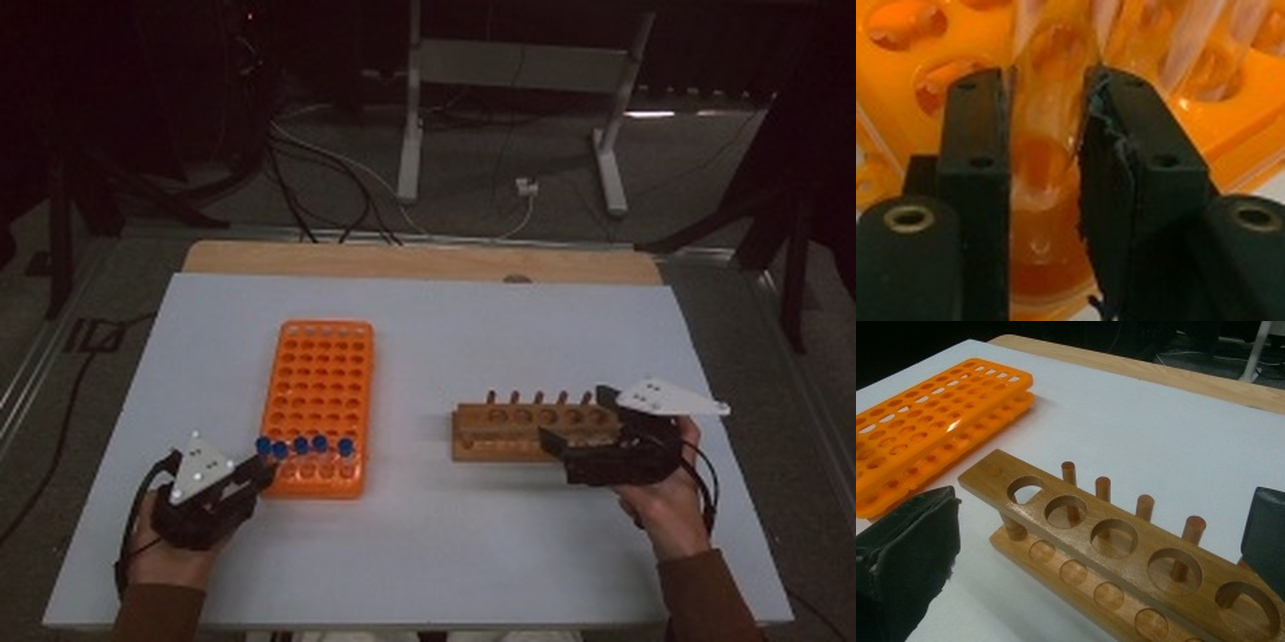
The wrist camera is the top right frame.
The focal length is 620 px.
Q: Is the point at (1093, 225) or the blue-capped tube located at (1067, 18) the nearer one?
A: The blue-capped tube located at (1067, 18).
Q: Camera distance of the point at (1084, 29)?
A: About 72 millimeters.
Q: What's the distance from my viewpoint to the point at (939, 200)?
A: About 77 millimeters.
Q: Camera-wise, the point at (1019, 205) or the point at (1277, 95), which is closer?
A: The point at (1019, 205).
Q: Could you check if the point at (1201, 83) is closer to the camera than 250 millimeters? Return a boolean.
A: True
Q: How far away does the point at (1021, 285) sit from the point where this was shot?
A: About 99 millimeters.
